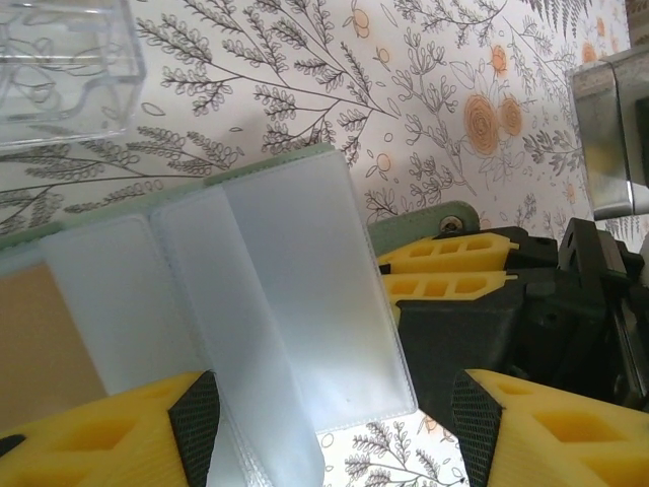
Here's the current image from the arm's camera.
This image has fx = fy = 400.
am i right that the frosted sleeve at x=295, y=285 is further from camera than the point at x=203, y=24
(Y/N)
N

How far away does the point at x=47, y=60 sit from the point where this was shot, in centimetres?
11.1 cm

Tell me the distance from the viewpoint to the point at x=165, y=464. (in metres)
0.067 m

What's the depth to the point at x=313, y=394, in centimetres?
12.7 cm

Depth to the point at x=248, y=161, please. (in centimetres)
14.9 cm

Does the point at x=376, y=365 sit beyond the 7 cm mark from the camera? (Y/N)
Y

